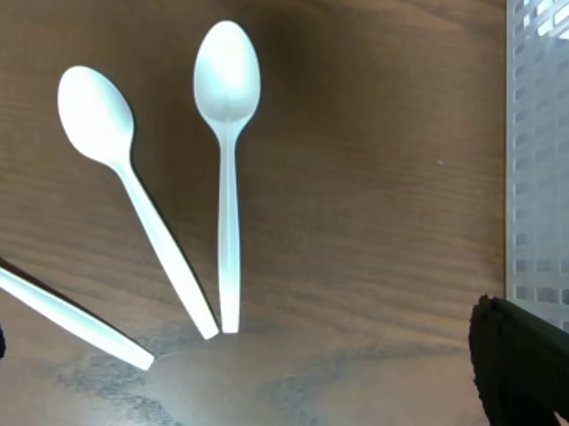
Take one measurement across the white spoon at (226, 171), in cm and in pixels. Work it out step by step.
Real size ≈ 16.9 cm
Edges: (226, 22), (226, 331)
Apparent size = 331 - 22 = 309 px
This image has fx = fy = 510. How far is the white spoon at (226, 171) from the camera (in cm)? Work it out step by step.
Distance = focal length · real size / apparent size = 510 · 16.9 / 309 = 27.9 cm
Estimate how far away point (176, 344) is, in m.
0.26
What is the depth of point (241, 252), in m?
0.27
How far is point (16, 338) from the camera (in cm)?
25.8
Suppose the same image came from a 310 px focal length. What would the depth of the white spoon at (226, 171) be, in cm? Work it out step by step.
Distance = focal length · real size / apparent size = 310 · 16.9 / 309 = 17.0 cm
